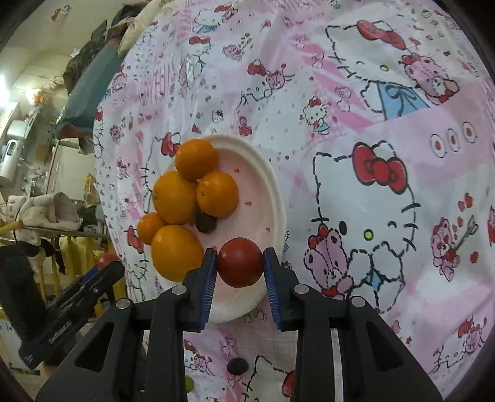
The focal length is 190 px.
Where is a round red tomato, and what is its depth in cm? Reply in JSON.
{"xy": [240, 262], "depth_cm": 11.5}
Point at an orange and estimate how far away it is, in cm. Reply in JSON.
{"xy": [176, 257], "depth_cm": 17.9}
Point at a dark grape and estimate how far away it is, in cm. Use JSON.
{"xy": [237, 366], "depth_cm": 15.4}
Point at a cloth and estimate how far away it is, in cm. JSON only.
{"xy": [371, 93], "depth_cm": 11.1}
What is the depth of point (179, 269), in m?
0.181
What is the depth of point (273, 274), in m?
0.093
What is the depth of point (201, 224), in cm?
20.5
